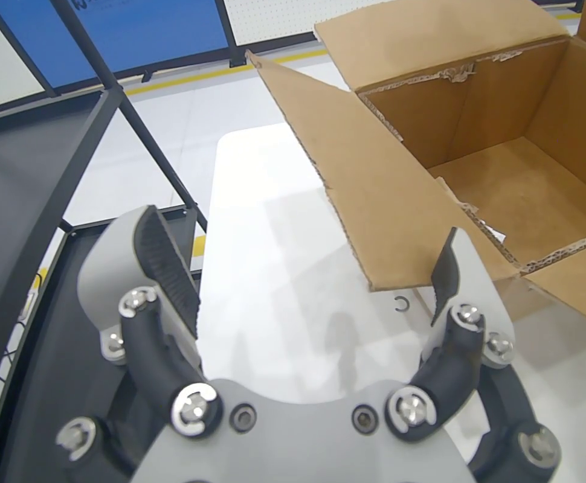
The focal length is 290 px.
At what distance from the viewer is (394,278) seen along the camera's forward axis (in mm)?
128

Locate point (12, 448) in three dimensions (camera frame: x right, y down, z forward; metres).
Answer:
(-0.521, 0.387, 0.530)

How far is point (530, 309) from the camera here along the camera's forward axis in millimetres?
286

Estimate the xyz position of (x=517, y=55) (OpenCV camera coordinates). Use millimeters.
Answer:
(269, -222, 305)

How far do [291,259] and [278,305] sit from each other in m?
0.062

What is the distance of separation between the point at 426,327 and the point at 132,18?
256.1 cm

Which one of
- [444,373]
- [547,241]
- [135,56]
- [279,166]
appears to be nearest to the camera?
[444,373]

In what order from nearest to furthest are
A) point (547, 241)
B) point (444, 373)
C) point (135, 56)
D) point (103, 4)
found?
point (444, 373) < point (547, 241) < point (103, 4) < point (135, 56)

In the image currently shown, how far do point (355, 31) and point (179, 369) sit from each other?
15.21 inches

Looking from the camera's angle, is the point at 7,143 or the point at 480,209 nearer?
the point at 480,209

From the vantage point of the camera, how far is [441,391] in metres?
0.068

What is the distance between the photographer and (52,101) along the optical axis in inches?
20.34

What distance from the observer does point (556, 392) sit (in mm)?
252

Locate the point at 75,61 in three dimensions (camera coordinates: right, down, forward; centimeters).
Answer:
(-160.4, -130.6, 196.4)

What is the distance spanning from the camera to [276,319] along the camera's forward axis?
1.108ft

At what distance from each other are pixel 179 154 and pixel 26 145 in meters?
1.183

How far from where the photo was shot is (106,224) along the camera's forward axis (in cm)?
78.9

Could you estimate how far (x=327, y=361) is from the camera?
0.305m

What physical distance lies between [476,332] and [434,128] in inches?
14.03

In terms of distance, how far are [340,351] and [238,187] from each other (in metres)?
0.289

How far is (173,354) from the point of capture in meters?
0.079

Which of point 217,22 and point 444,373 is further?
point 217,22

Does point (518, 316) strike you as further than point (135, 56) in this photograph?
No
